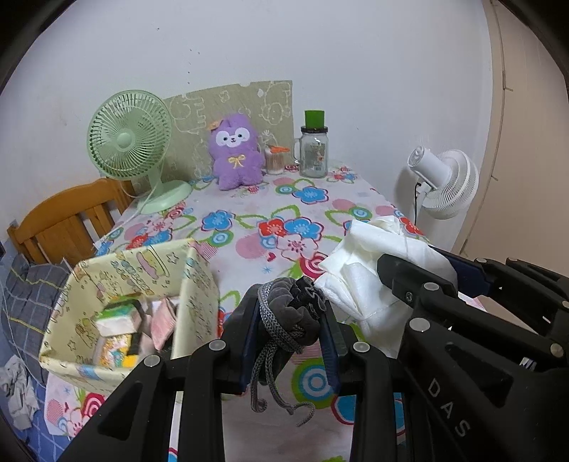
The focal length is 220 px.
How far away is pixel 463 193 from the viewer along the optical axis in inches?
20.98

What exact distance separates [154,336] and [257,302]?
15.7cm

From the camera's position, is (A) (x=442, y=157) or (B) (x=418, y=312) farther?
(A) (x=442, y=157)

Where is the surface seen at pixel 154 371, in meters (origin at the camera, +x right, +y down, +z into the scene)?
(-0.045, 0.042, 0.056)

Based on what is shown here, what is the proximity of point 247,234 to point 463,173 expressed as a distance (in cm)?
72.8

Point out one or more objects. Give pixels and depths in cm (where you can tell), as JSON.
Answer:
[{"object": "small toothpick holder", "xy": [276, 160], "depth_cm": 59.3}, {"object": "wooden chair", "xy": [68, 220]}, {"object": "grey drawstring pouch", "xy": [290, 313], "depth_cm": 10.2}, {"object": "green fan", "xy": [132, 142], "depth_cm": 33.9}, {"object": "yellow patterned fabric box", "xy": [199, 284], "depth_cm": 20.4}, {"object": "green lid", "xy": [314, 119], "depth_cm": 49.2}]

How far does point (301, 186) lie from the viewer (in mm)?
544

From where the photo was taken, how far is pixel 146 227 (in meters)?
0.441

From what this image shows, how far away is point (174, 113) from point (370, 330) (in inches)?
27.95

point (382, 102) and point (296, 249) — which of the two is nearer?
point (296, 249)

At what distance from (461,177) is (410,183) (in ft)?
0.977

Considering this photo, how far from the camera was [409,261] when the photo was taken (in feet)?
0.352

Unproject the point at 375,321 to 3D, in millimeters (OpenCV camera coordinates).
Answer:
(50, 41, 111)

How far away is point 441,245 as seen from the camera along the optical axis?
1.154 meters

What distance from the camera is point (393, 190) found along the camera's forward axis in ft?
2.752

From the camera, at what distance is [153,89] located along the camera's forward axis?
42.8cm

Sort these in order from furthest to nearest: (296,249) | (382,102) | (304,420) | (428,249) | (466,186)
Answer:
1. (382,102)
2. (466,186)
3. (296,249)
4. (304,420)
5. (428,249)

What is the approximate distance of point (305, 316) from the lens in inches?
4.11
